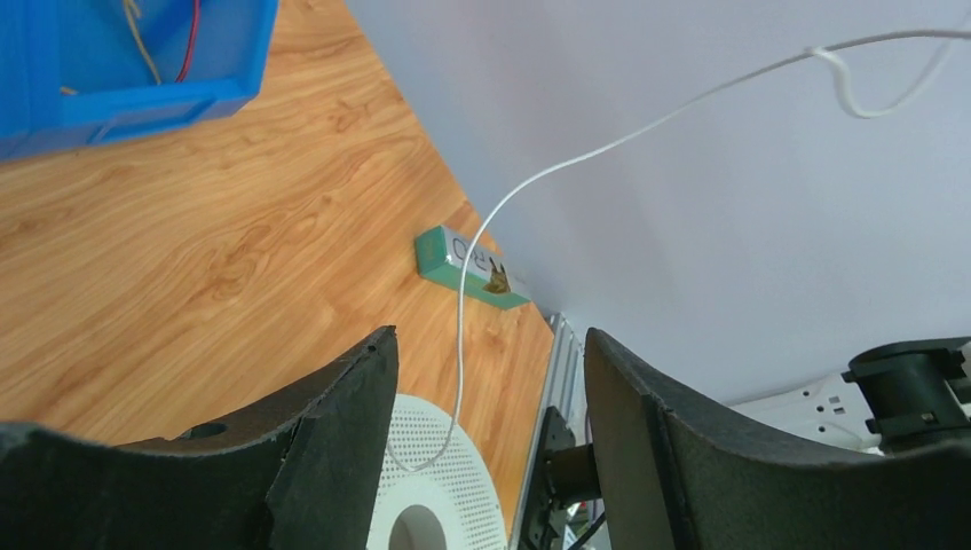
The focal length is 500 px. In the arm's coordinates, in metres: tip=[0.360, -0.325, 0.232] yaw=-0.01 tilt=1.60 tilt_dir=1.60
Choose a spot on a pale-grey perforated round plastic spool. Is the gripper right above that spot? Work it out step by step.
Pale-grey perforated round plastic spool: at (450, 487)
Spot straight below the gripper: (135, 489)
Error right in the image: about 0.175 m
Error up in the image: about 0.039 m
Image right, in the arm's axes = (cos(yaw), sin(yaw)) = (cos(-0.01), sin(-0.01)) = (1.000, -0.010)
Image up, in the arm's axes = (-sin(yaw), cos(yaw)) = (0.010, 1.000)
Move = error right * image right + error up * image up = 0.175 * (1.000, -0.010) + 0.039 * (0.010, 1.000) = (0.175, 0.037) m
Target = tip + move = (0.360, -0.325) + (0.175, 0.037) = (0.535, -0.288) m
Distance to move = sqrt(0.175^2 + 0.037^2) = 0.179 m
Lined up (within 0.02 m)? 0.179 >= 0.02, so no
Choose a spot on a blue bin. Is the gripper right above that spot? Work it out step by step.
Blue bin: at (86, 120)
Spot straight below the gripper: (135, 489)
Error right in the image: about -0.116 m
Error up in the image: about 0.134 m
Image right, in the arm's axes = (cos(yaw), sin(yaw)) = (cos(-0.01), sin(-0.01)) = (1.000, -0.010)
Image up, in the arm's axes = (-sin(yaw), cos(yaw)) = (0.010, 1.000)
Move = error right * image right + error up * image up = -0.116 * (1.000, -0.010) + 0.134 * (0.010, 1.000) = (-0.115, 0.135) m
Target = tip + move = (0.360, -0.325) + (-0.115, 0.135) = (0.245, -0.190) m
Distance to move = sqrt((-0.115)^2 + 0.135^2) = 0.177 m
Lined up (within 0.02 m)? 0.177 >= 0.02, so no
